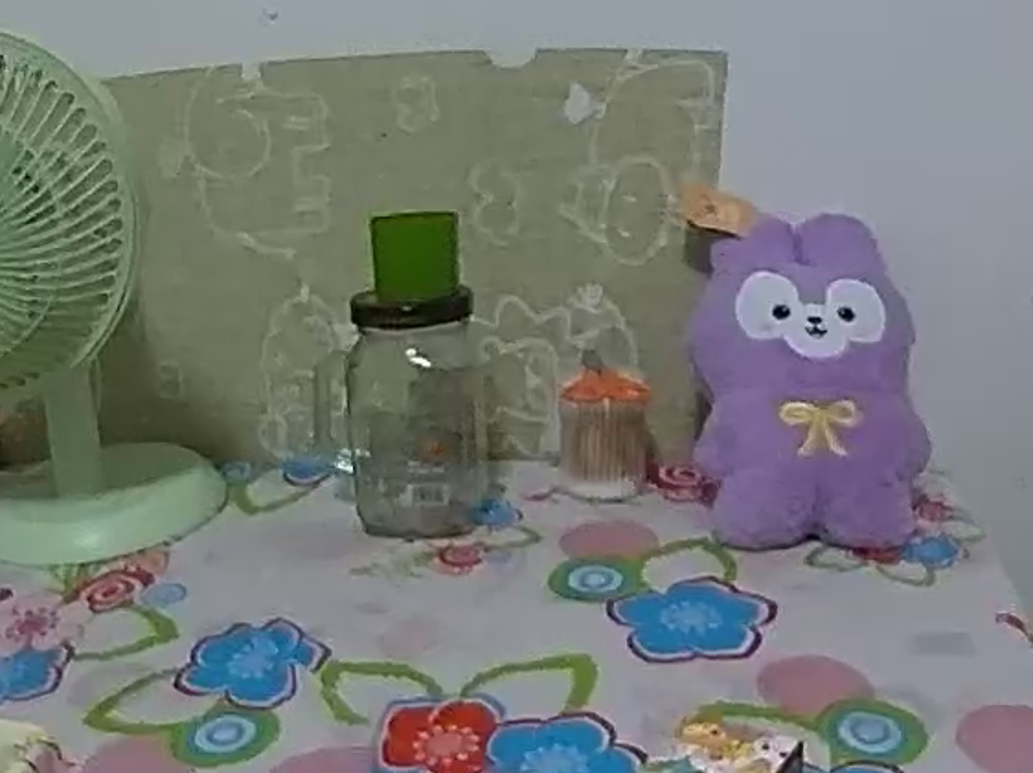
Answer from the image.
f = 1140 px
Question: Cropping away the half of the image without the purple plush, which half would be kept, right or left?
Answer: right

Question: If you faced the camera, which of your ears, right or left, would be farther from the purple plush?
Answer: right

